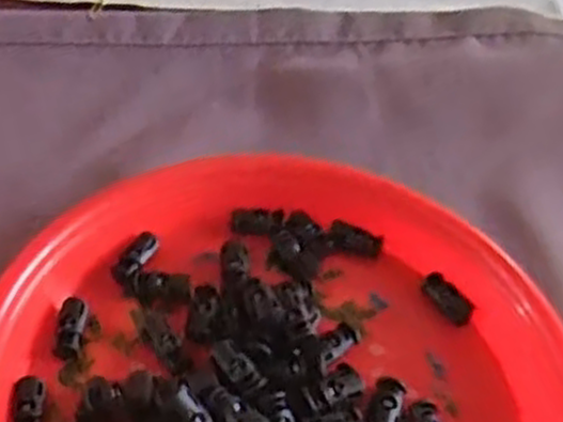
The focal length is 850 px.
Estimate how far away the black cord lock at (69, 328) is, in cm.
39.2
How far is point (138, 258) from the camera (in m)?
0.41
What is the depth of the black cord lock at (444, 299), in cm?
41.1
